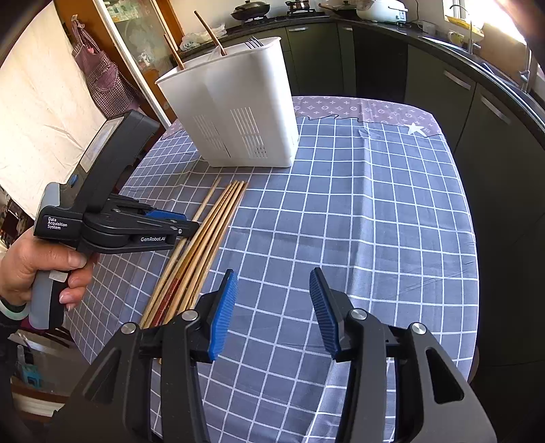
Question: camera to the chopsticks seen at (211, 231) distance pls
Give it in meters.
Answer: It's about 0.235 metres away.

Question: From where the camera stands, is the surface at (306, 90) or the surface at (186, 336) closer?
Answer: It looks like the surface at (186, 336) is nearer.

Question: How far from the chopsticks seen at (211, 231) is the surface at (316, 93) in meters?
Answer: About 1.826 metres, straight-line.

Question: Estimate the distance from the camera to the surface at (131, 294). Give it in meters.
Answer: Maybe 0.221 metres.

